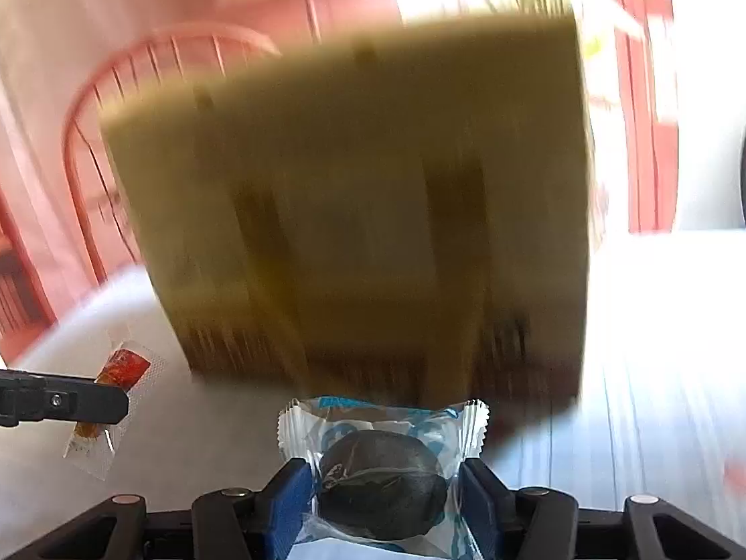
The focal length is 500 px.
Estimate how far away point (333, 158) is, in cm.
23.2
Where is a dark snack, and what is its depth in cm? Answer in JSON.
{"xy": [384, 488], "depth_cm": 13.0}
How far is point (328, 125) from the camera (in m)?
0.221
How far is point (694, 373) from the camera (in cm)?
27.8
